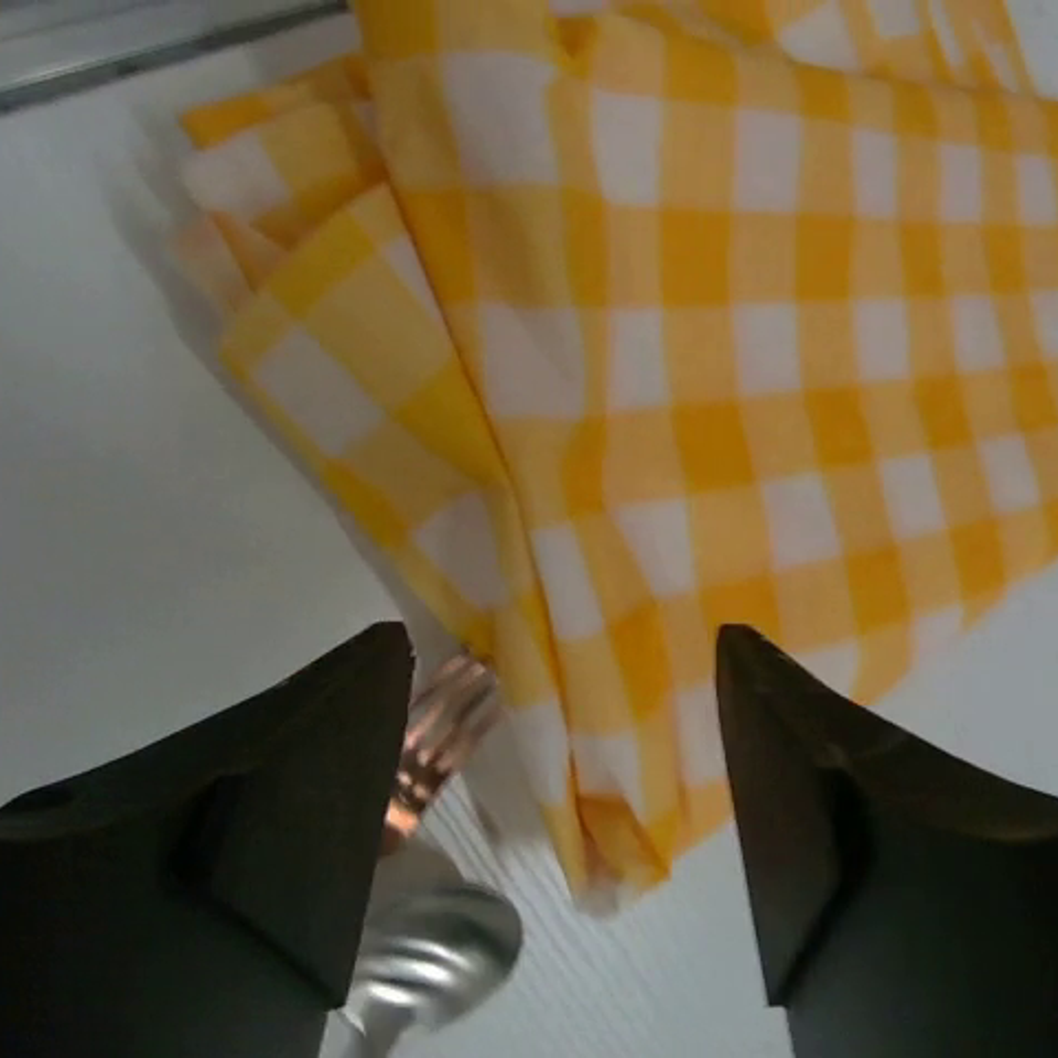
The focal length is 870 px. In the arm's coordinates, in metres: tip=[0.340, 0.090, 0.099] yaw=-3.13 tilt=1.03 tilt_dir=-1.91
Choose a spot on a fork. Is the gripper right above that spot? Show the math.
Fork: at (448, 717)
Going straight down, the gripper lands at: (452, 621)
Offset right in the picture ≈ 0.007 m
Offset up in the picture ≈ -0.026 m
Picture right, in the arm's axes = (cos(yaw), sin(yaw)) = (cos(-3.13), sin(-3.13)) = (-1.000, -0.012)
Picture up, in the arm's axes = (-sin(yaw), cos(yaw)) = (0.012, -1.000)
Move = offset right × picture right + offset up × picture up = 0.007 × (-1.000, -0.012) + (-0.026) × (0.012, -1.000) = (-0.007, 0.026) m
New position = tip + move = (0.340, 0.090) + (-0.007, 0.026) = (0.333, 0.116) m
Distance to move = √((-0.007)² + 0.026²) = 0.027 m
Lined up (within 0.02 m)? 0.027 ≥ 0.02, so no
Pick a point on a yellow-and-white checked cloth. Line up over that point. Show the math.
Yellow-and-white checked cloth: at (779, 331)
Going straight down, the gripper lands at: (452, 621)
Offset right in the picture ≈ 0.100 m
Offset up in the picture ≈ 0.083 m
Picture right, in the arm's axes = (cos(yaw), sin(yaw)) = (cos(-3.13), sin(-3.13)) = (-1.000, -0.012)
Picture up, in the arm's axes = (-sin(yaw), cos(yaw)) = (0.012, -1.000)
Move = offset right × picture right + offset up × picture up = 0.100 × (-1.000, -0.012) + 0.083 × (0.012, -1.000) = (-0.099, -0.084) m
New position = tip + move = (0.340, 0.090) + (-0.099, -0.084) = (0.241, 0.006) m
Distance to move = √((-0.099)² + (-0.084)²) = 0.130 m
Lined up before moving (within 0.02 m)? 0.130 ≥ 0.02, so no
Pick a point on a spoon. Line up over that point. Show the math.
Spoon: at (437, 962)
Going straight down, the gripper lands at: (452, 621)
Offset right in the picture ≈ 0.000 m
Offset up in the picture ≈ -0.084 m
Picture right, in the arm's axes = (cos(yaw), sin(yaw)) = (cos(-3.13), sin(-3.13)) = (-1.000, -0.012)
Picture up, in the arm's axes = (-sin(yaw), cos(yaw)) = (0.012, -1.000)
Move = offset right × picture right + offset up × picture up = 0.000 × (-1.000, -0.012) + (-0.084) × (0.012, -1.000) = (-0.001, 0.084) m
New position = tip + move = (0.340, 0.090) + (-0.001, 0.084) = (0.339, 0.174) m
Distance to move = √((-0.001)² + 0.084²) = 0.084 m
Lined up before moving (within 0.02 m)? 0.084 ≥ 0.02, so no
